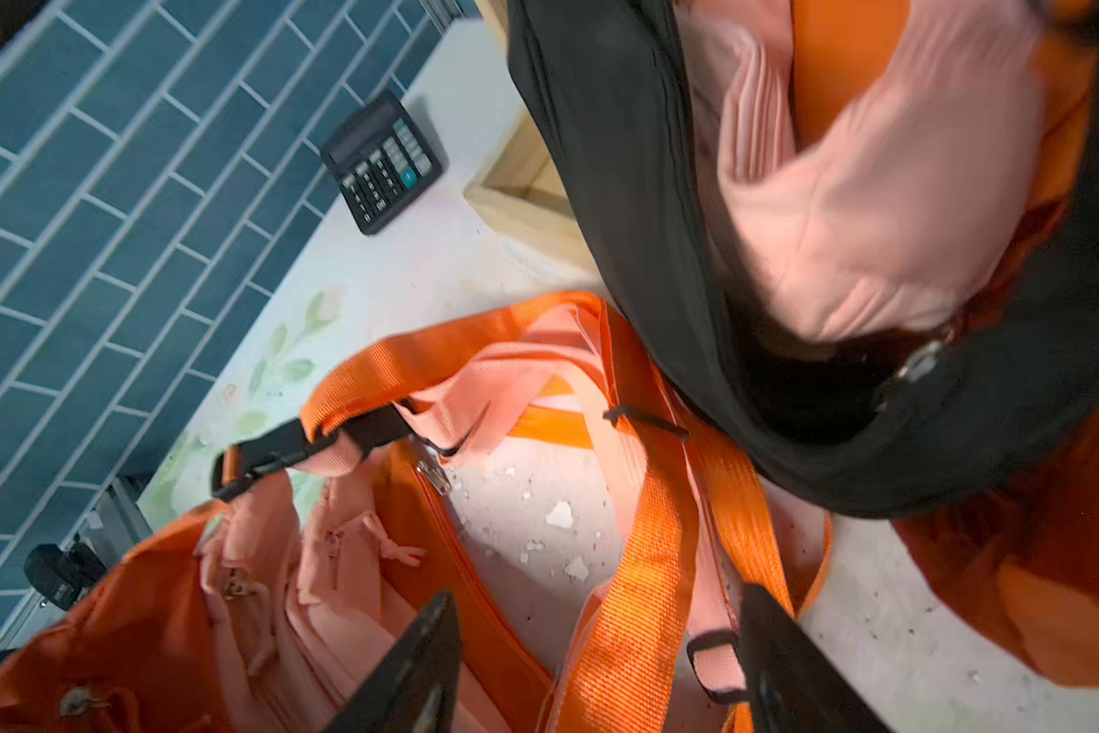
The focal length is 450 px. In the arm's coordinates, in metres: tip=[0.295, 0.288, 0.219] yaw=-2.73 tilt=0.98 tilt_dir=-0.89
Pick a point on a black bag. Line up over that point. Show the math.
Black bag: pixel (606, 118)
Spot straight below the gripper: (679, 599)
Offset right in the image ≈ -0.004 m
Offset up in the image ≈ 0.179 m
Image right, in the arm's axes = (cos(yaw), sin(yaw)) = (cos(-2.73), sin(-2.73)) = (-0.916, -0.400)
Image up, in the arm's axes = (-sin(yaw), cos(yaw)) = (0.400, -0.916)
Move = offset right · image right + offset up · image up = -0.004 · (-0.916, -0.400) + 0.179 · (0.400, -0.916) = (0.075, -0.162) m
New position = tip + move = (0.295, 0.288) + (0.075, -0.162) = (0.370, 0.126) m
Length of the move = √(0.075² + (-0.162)²) = 0.179 m
Already lined up (within 0.02 m)? 0.179 ≥ 0.02, so no
